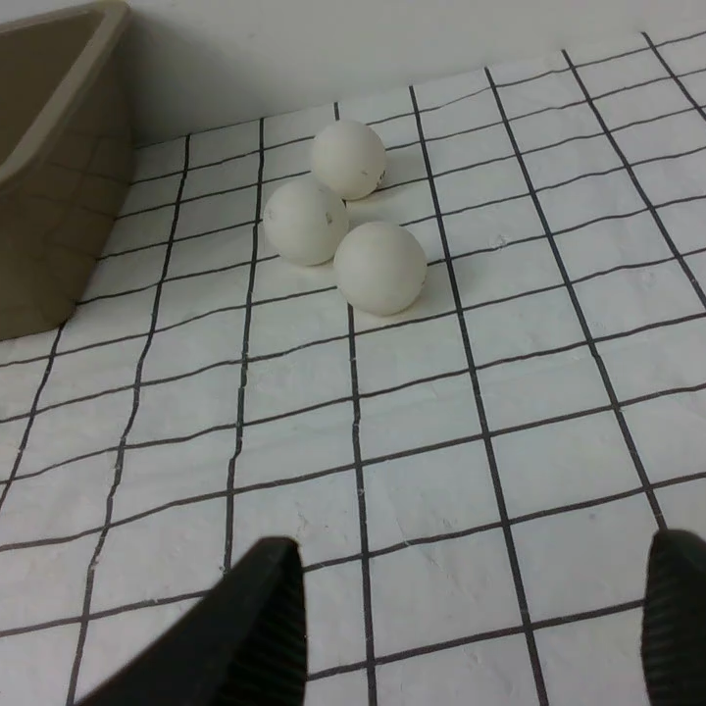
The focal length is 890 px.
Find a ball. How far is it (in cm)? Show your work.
Pixel: (381, 268)
Edge pixels: (335, 253), (424, 282)
Size in pixels = √((424 - 335)² + (282 - 253)²) = 94 px
Physical size ≈ 4.0 cm
Distance = focal length · physical size / size in pixels = 890 · 4.0 / 94 = 37.9 cm
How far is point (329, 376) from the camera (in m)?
0.374
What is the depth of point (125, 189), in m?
0.531
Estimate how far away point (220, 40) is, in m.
0.542
